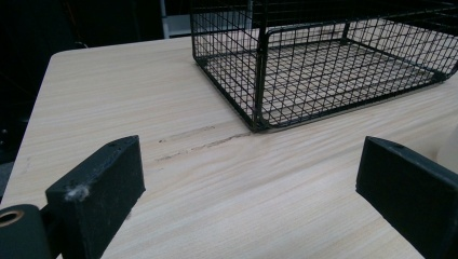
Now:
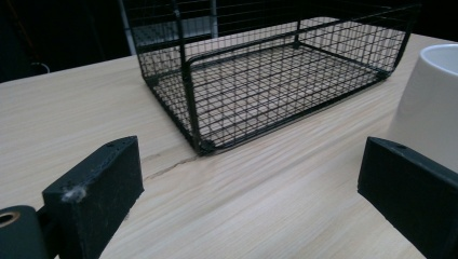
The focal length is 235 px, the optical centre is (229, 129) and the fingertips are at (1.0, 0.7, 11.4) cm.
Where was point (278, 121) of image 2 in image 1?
[331, 109]
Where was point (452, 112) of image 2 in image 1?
out of view
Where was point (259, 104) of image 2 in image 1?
[313, 89]
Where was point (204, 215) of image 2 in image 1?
[262, 185]
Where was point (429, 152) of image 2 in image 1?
out of view
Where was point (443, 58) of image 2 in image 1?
out of view
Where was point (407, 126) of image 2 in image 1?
out of view
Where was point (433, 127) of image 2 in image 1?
out of view
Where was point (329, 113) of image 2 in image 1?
[383, 108]
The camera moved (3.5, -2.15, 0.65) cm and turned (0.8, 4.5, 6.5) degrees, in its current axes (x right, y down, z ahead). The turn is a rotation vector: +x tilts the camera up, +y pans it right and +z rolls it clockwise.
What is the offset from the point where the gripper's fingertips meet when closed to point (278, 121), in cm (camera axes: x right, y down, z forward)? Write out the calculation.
Match in image 1: (331, 109)
Lens distortion: small
Corrected for the turn = (331, 109) rotated by (-0.8, -4.5, -6.5) degrees = (307, 103)
Parallax in x = 307 - 278 = 29 px
Pixels from centre = 307 - 229 = 78 px
Depth = (focal length * move right - pixels from centre * move ahead) / parallax = (235 * 3.5 - 78 * 0.65) / 29 = (822.5 - 50.7) / 29 = 771.8 / 29 = 26.6 cm
Right of the camera = (x - centre x) * depth / focal length = (278 - 229) * 26.6 / 235 = 5.5 cm
Down from the camera = (y - centre y) * depth / focal length = (121 - 129) * 26.6 / 235 = -0.9 cm
From the fingertips = (right, down, depth) - fingertips = (5.5, -0.9, 26.6) - (1.0, 0.7, 11.4) = (4.5, -1.6, 15.2) cm
Between the fingers? no
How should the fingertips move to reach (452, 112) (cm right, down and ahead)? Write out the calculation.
Match in image 1: out of view, so can't triangulate
Depth by eye: about 13.4 cm
Right of the camera = (x - centre x) * depth / focal length = (452 - 229) * 13.4 / 235 = 12.7 cm
Down from the camera = (y - centre y) * depth / focal length = (112 - 129) * 13.4 / 235 = -1.0 cm
From the fingertips = (right, down, depth) - fingertips = (12.7, -1.0, 13.4) - (1.0, 0.7, 11.4) = (11.7, -1.7, 2.0) cm
Between the fingers? no
